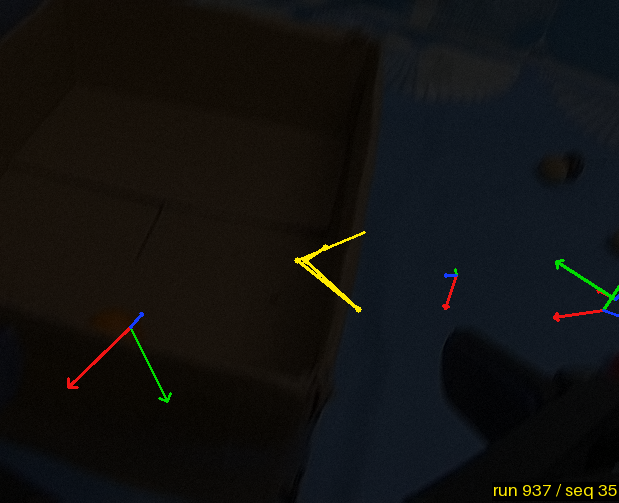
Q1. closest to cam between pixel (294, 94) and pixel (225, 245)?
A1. pixel (225, 245)

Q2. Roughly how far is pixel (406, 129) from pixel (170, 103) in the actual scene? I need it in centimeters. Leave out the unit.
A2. 23.5

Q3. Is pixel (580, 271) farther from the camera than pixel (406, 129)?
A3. no

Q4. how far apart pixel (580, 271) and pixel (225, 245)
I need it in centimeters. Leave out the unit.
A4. 30.3

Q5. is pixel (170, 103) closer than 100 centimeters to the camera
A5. yes

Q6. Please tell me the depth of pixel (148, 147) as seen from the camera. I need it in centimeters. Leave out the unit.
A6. 52.9

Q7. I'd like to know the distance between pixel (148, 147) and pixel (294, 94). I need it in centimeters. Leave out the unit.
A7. 13.4

